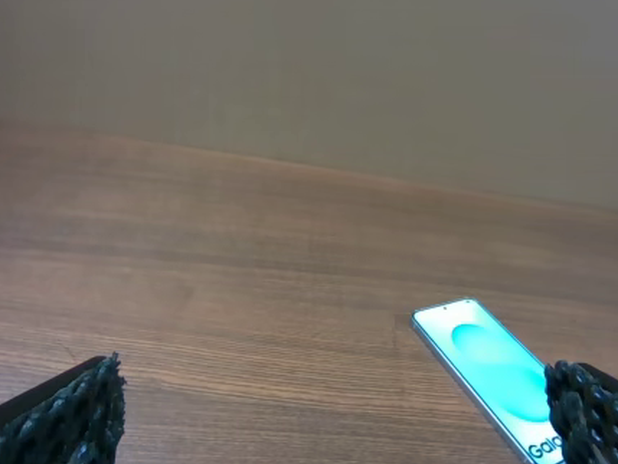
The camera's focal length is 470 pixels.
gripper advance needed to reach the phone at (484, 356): 7.8 inches.
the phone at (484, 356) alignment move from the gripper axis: Right: 4.1 inches, down: 6.9 inches.
